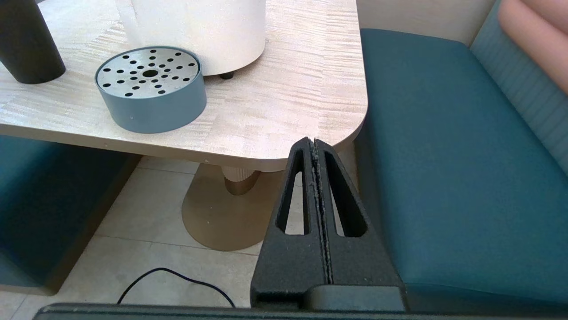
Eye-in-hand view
In this image, the depth of the cup near (28, 42) is roughly 364 millimetres.
In this image, the depth of the spot at (101, 124) is roughly 340 millimetres.
In this image, the depth of the spot at (457, 196) is roughly 656 millimetres.
In this image, the depth of the spot at (92, 59) is roughly 452 millimetres.
